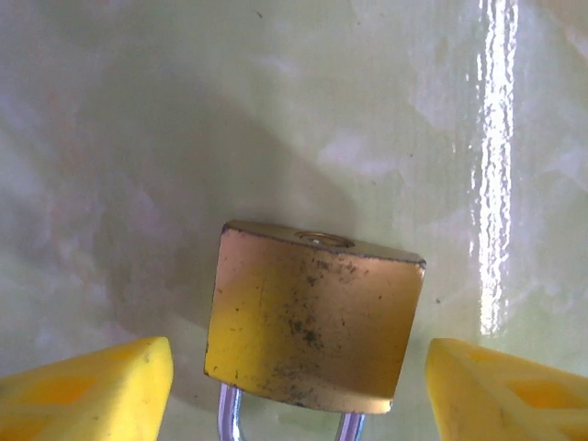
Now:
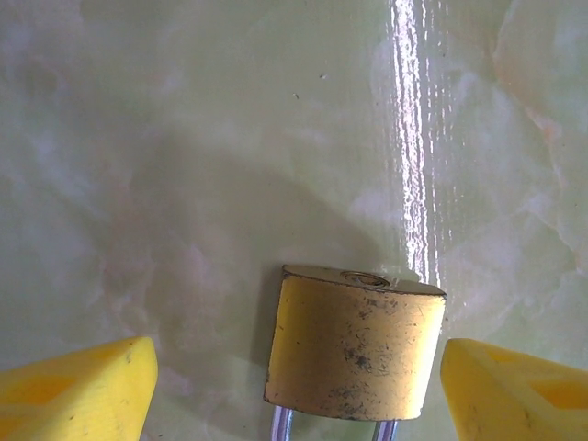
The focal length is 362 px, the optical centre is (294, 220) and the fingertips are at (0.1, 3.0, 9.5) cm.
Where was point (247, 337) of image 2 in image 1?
[199, 298]
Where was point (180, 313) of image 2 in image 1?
[128, 264]
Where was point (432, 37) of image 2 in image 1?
out of view
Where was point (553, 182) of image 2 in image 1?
out of view
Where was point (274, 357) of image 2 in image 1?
[213, 324]
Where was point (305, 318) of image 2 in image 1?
[245, 279]
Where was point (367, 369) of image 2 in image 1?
[317, 348]
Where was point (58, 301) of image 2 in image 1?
[8, 242]
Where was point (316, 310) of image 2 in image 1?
[257, 272]
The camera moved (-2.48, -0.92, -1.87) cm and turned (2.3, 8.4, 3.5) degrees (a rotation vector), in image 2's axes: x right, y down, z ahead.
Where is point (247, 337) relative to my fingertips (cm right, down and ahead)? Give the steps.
Same point in image 1: (199, 298)
Lens distortion: small
Without the rotation = (199, 298) rotated by (-2.3, -8.4, -3.5) degrees = (144, 325)
Shift in x = 144 - 247 = -103 px
Pixels from centre = 144 - 294 = -150 px
Depth = (focal length * move right - pixels from centre * move ahead) / shift = (362 * (-2.48) - (-150) * (-1.87)) / (-103) = (-897.76 - 280.5) / (-103) = -1178.26 / (-103) = 11.4 cm
Right of the camera = (x - centre x) * depth / focal length = (247 - 294) * 11.4 / 362 = -1.5 cm
Down from the camera = (y - centre y) * depth / focal length = (337 - 220) * 11.4 / 362 = 3.7 cm
Offset = (right, down, depth) - fingertips = (-1.5, 3.7, 11.4) - (0.1, 3.0, 9.5) = (-1.6, 0.7, 1.9) cm
Between the fingers? maybe
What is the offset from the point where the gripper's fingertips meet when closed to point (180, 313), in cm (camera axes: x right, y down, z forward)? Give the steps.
Same point in image 1: (128, 264)
Lens distortion: small
Without the rotation = (128, 264) rotated by (-2.3, -8.4, -3.5) degrees = (61, 296)
Shift in x = 61 - 180 = -119 px
Pixels from centre = 61 - 294 = -233 px
Depth = (focal length * move right - pixels from centre * move ahead) / shift = (362 * (-2.48) - (-233) * (-1.87)) / (-119) = (-897.76 - 435.71) / (-119) = -1333.47 / (-119) = 11.2 cm
Right of the camera = (x - centre x) * depth / focal length = (180 - 294) * 11.2 / 362 = -3.5 cm
Down from the camera = (y - centre y) * depth / focal length = (313 - 220) * 11.2 / 362 = 2.9 cm
Offset = (right, down, depth) - fingertips = (-3.5, 2.9, 11.2) - (0.1, 3.0, 9.5) = (-3.6, -0.1, 1.7) cm
Between the fingers? maybe
